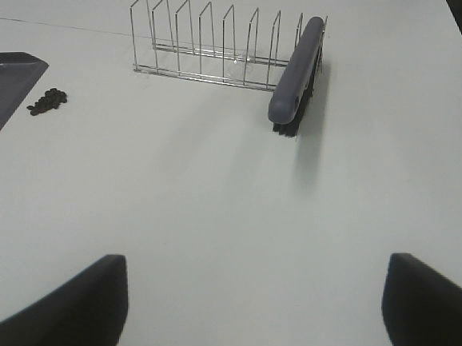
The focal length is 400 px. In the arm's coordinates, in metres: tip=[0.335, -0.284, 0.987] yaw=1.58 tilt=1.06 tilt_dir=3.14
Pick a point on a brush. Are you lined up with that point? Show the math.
Brush: at (296, 76)
Going straight down, the gripper lands: below the picture
Gap right in the picture: about 0.058 m
Gap up in the picture: about 0.334 m
Picture right, in the arm's axes = (cos(yaw), sin(yaw)) = (cos(1.58), sin(1.58)) = (-0.009, 1.000)
Picture up, in the arm's axes = (-sin(yaw), cos(yaw)) = (-1.000, -0.009)
Move = gap right * picture right + gap up * picture up = 0.058 * (-0.009, 1.000) + 0.334 * (-1.000, -0.009) = (-0.335, 0.055) m
New position = tip + move = (0.335, -0.284) + (-0.335, 0.055) = (0.000, -0.229) m
Length of the move = sqrt((-0.335)^2 + 0.055^2) = 0.339 m
Lined up (within 0.02 m)? 0.339 >= 0.02, so no
